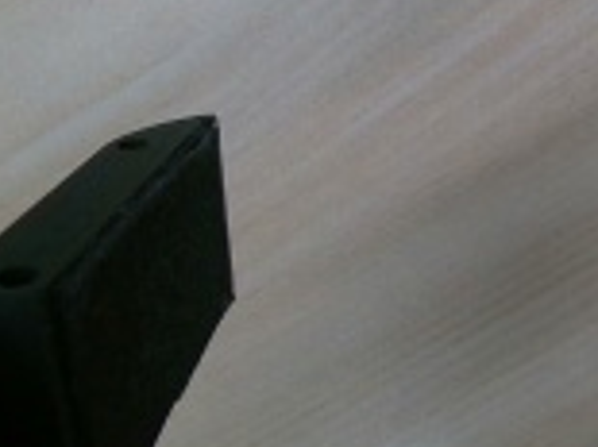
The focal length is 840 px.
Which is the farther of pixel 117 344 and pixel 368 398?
pixel 368 398

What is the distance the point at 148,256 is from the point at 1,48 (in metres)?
0.103

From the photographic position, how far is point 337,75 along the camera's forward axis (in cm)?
15.7

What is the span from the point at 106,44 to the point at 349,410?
83 mm

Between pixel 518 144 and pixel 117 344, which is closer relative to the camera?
pixel 117 344

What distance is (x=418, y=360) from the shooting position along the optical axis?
0.519 ft

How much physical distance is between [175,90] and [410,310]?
0.061 metres

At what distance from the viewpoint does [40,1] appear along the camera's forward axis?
0.172 metres

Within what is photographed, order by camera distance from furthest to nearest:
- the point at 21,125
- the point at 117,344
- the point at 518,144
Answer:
the point at 21,125 > the point at 518,144 > the point at 117,344

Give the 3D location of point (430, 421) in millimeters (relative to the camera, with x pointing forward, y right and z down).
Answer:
(159, 25, 37)

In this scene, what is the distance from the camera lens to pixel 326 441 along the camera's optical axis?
0.165 m

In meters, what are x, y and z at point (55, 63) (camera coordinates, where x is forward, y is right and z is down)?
(0.173, -0.045, -0.031)

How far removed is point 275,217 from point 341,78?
0.029 meters

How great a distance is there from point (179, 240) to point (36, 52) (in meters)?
0.092

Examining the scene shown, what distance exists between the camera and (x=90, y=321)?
0.079 m

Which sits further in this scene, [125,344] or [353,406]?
[353,406]

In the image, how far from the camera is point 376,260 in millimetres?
159

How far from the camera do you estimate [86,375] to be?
0.079 metres

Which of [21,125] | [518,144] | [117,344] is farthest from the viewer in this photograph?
[21,125]

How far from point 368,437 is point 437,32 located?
7.7cm

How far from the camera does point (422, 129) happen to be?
0.153 meters

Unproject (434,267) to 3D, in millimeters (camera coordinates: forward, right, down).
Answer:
(155, 25, 8)

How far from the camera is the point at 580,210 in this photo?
14.6 cm
